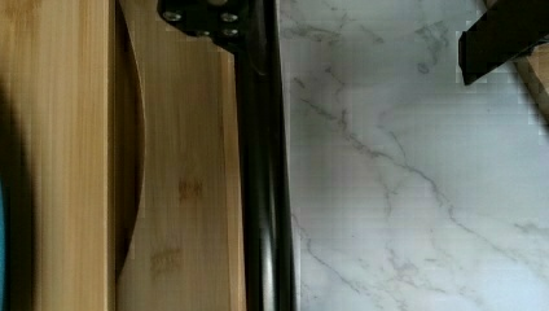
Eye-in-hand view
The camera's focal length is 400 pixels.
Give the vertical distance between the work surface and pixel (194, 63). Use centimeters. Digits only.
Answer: 6.3
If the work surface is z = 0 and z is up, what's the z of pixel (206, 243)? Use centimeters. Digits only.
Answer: 5.4
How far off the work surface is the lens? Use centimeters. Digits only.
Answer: 24.9
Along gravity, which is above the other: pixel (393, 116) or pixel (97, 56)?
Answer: pixel (97, 56)
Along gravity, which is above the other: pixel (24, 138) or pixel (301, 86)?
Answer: pixel (24, 138)
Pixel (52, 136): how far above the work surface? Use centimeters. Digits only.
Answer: 13.3
